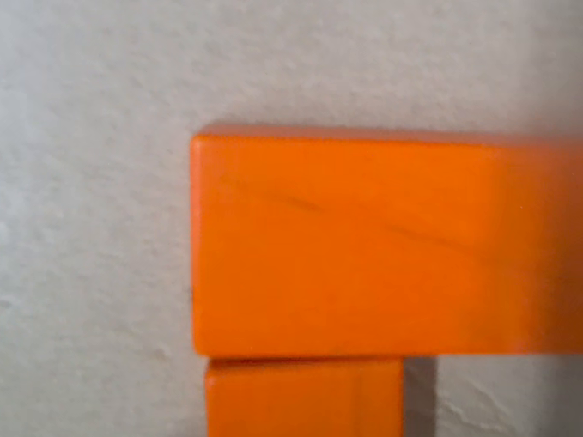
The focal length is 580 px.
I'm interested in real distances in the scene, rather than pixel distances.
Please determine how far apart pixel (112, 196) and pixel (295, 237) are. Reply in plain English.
The estimated distance from pixel (295, 237) to pixel (112, 196) is 3.1 cm.
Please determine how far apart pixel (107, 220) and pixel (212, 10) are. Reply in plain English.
The estimated distance from pixel (212, 10) to pixel (107, 220) is 3.4 cm.
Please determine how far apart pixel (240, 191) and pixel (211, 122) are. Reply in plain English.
The estimated distance from pixel (211, 122) to pixel (240, 191) is 1.6 cm.
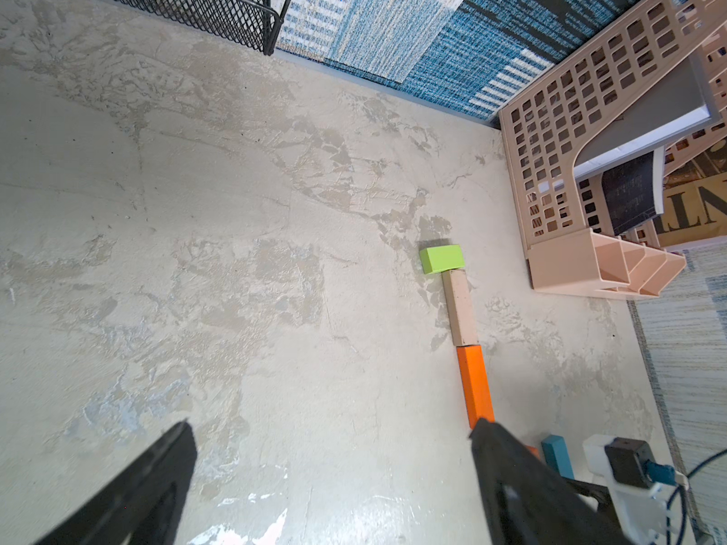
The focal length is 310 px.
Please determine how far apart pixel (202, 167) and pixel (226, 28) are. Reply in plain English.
The estimated distance from pixel (226, 28) to pixel (202, 167) is 14.9 cm.
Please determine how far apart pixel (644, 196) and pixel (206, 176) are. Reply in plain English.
The estimated distance from pixel (206, 176) to pixel (644, 196) is 56.0 cm.
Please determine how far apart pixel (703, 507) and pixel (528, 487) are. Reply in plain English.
The estimated distance from pixel (528, 487) to pixel (703, 507) is 87.0 cm.
